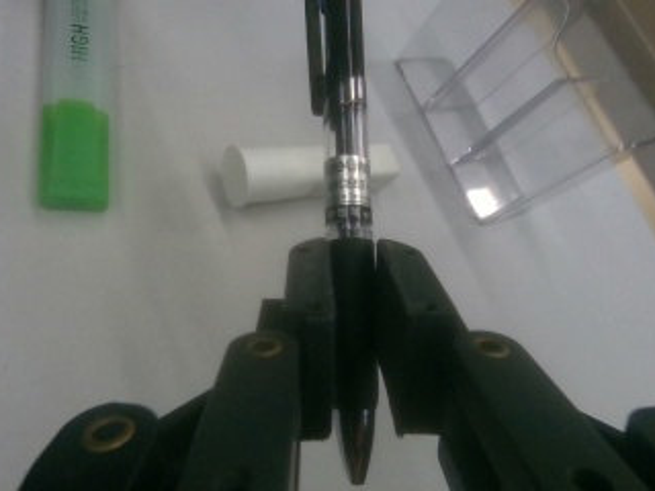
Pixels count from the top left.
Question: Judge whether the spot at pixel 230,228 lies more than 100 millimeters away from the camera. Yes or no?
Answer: yes

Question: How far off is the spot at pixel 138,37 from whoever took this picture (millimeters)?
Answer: roughly 212 millimeters

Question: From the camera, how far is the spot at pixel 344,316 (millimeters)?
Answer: roughly 87 millimeters

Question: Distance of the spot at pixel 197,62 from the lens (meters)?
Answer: roughly 0.22 meters

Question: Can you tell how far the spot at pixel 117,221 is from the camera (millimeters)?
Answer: roughly 175 millimeters

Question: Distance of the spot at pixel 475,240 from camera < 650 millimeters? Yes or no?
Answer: yes

